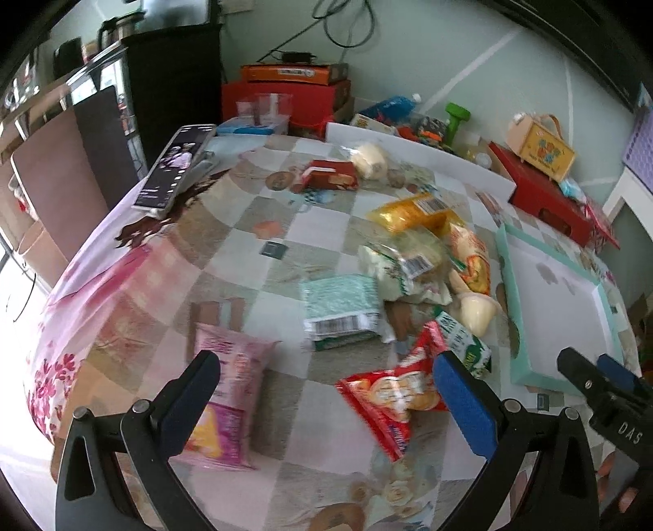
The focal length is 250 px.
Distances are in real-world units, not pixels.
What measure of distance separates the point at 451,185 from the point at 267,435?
16.98 inches

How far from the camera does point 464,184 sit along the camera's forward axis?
1.242 ft

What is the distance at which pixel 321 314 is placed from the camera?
7.22 inches

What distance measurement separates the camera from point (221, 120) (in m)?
0.53

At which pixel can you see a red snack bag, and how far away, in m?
[391, 400], 0.135 m

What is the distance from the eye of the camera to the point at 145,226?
259 millimetres

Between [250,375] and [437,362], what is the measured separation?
11.1 cm

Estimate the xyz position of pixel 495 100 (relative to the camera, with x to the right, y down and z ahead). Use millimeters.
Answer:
(486, -515, 448)

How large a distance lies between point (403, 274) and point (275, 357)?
0.410 ft

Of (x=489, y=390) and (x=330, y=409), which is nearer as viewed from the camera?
(x=489, y=390)

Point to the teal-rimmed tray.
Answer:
(561, 313)

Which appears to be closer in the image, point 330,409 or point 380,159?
point 330,409

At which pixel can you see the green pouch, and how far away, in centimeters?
(465, 347), 17.8 centimeters

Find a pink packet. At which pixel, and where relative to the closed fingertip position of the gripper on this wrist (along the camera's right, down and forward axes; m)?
(229, 392), offset (-0.059, 0.034, 0.005)

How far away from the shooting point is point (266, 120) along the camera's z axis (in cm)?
46.3

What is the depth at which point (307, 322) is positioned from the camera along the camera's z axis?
0.597 ft

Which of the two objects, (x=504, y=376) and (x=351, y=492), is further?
(x=504, y=376)

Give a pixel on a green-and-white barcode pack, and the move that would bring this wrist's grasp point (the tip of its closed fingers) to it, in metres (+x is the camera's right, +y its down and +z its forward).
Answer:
(343, 310), offset (0.013, -0.013, 0.052)

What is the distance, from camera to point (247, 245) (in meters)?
0.25

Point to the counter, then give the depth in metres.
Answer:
[285,228], 0.268 metres

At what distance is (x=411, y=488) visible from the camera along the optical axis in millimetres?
129

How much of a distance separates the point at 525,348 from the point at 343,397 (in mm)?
175

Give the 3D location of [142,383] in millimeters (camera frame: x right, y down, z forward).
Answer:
(-140, 79, 143)
